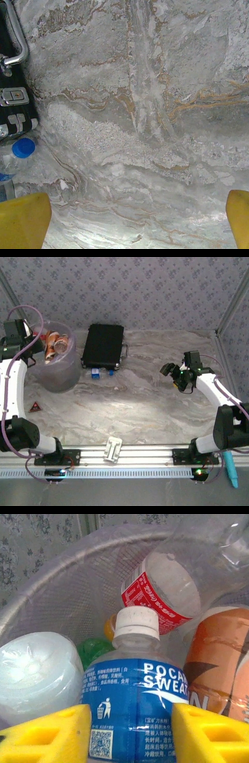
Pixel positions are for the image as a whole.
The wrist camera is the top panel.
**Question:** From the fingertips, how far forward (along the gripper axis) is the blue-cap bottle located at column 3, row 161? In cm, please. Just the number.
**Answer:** 20.4

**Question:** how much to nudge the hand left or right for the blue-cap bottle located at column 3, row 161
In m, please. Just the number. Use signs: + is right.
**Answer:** -0.219

